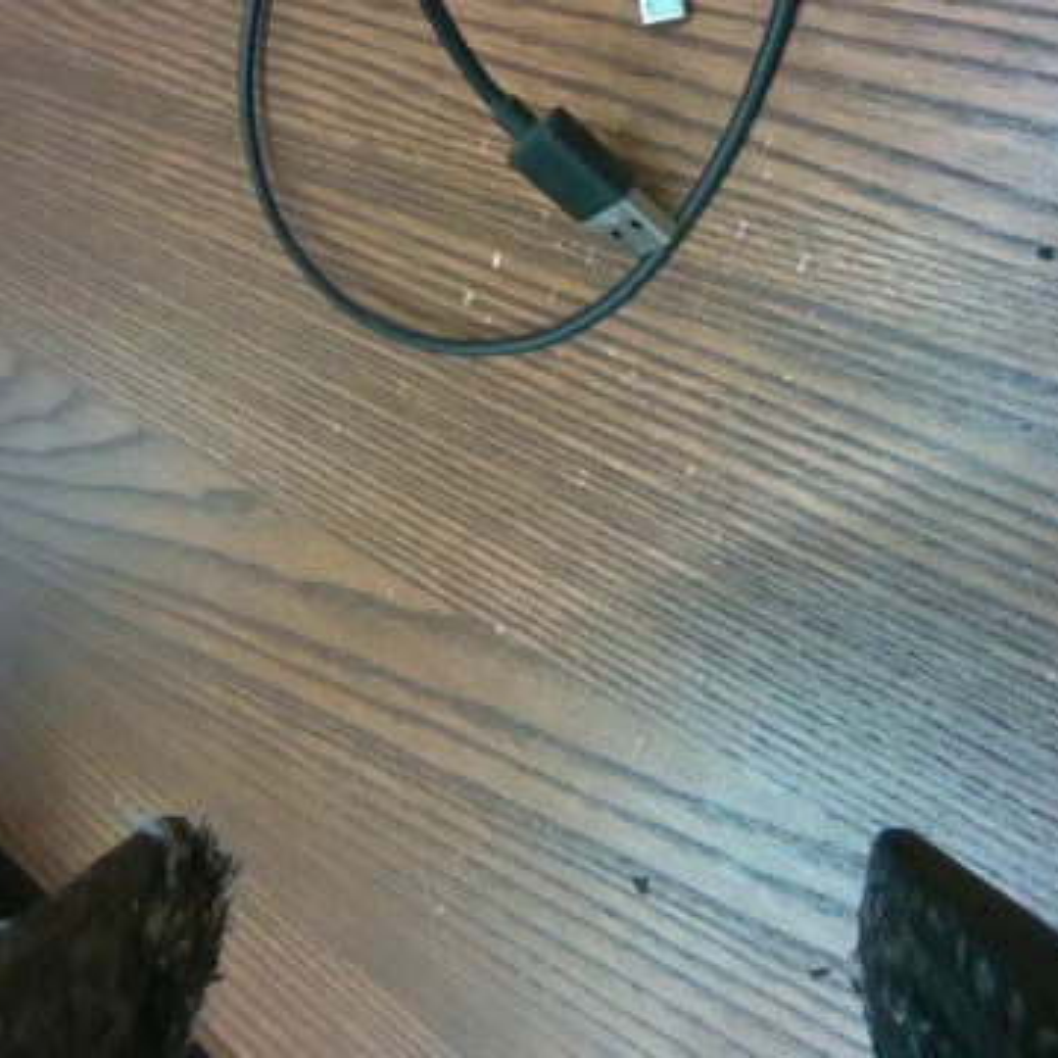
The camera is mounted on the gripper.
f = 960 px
[request] How long is the plug please? I need it in centimetres. Tell me briefly.
[reply] Approximately 3.1 centimetres.
[request] Can you estimate how wide the plug actually is? I need it in centimetres. Tell me briefly.
[reply] The plug: about 1.2 centimetres.
[request] Work out how far the grey connector at (630, 221) is from the plug at (571, 166). I need it in centimetres. Answer in a sentence.
[reply] I'd say 1.5 centimetres.
